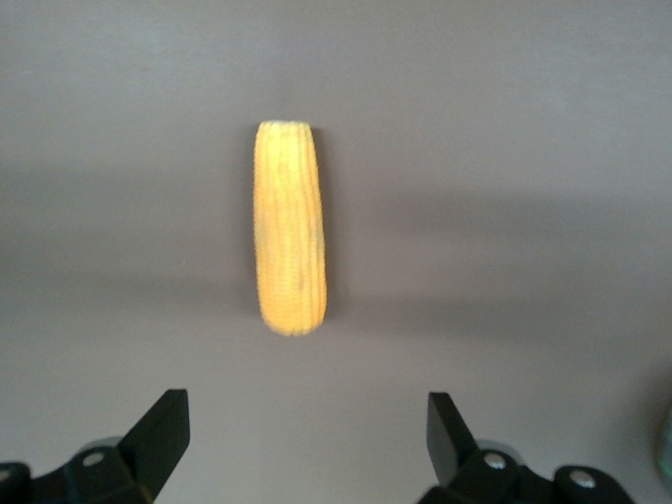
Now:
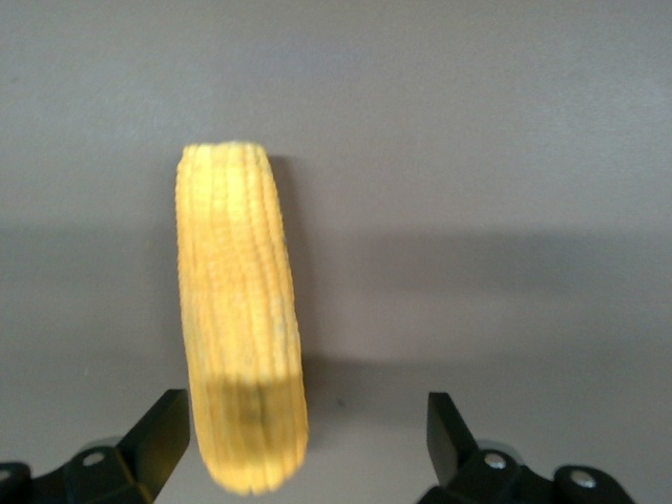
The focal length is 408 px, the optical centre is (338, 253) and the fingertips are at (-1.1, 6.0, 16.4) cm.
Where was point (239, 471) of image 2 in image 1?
[287, 319]
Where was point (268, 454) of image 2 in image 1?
[304, 309]
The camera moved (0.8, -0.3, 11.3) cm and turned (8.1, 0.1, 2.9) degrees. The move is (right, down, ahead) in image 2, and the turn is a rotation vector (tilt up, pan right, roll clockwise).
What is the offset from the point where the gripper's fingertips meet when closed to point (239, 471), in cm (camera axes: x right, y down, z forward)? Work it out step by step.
In image 1: (287, 319)
Lens distortion: small
Without the rotation = (287, 319) rotated by (-8.1, -0.1, -2.9) degrees = (290, 383)
Disparity in y = 383 - 471 = -88 px
Pixels from centre = 383 - 253 = 130 px
Depth = (focal length * move down - pixels from centre * move ahead) / disparity = (408 * (-0.3) - 130 * 11.3) / (-88) = (-122.4 - 1469) / (-88) = -1591.4 / (-88) = 18.1 cm
Right of the camera = (x - centre x) * depth / focal length = (239 - 338) * 18.1 / 408 = -4.4 cm
Down from the camera = (y - centre y) * depth / focal length = (471 - 253) * 18.1 / 408 = 9.7 cm
Offset = (right, down, depth) - fingertips = (-4.4, 9.7, 18.1) - (-1.1, 6.0, 16.4) = (-3.3, 3.7, 1.7) cm
Between the fingers? no
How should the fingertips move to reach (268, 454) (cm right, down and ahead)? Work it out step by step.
In image 1: (304, 309)
Lens distortion: small
Without the rotation = (304, 309) rotated by (-8.1, -0.1, -2.9) degrees = (307, 371)
Disparity in y = 371 - 454 = -83 px
Pixels from centre = 371 - 253 = 118 px
Depth = (focal length * move down - pixels from centre * move ahead) / disparity = (408 * (-0.3) - 118 * 11.3) / (-83) = (-122.4 - 1333.4) / (-83) = -1455.8 / (-83) = 17.5 cm
Right of the camera = (x - centre x) * depth / focal length = (268 - 338) * 17.5 / 408 = -3.0 cm
Down from the camera = (y - centre y) * depth / focal length = (454 - 253) * 17.5 / 408 = 8.6 cm
Offset = (right, down, depth) - fingertips = (-3.0, 8.6, 17.5) - (-1.1, 6.0, 16.4) = (-1.9, 2.6, 1.1) cm
Between the fingers? no
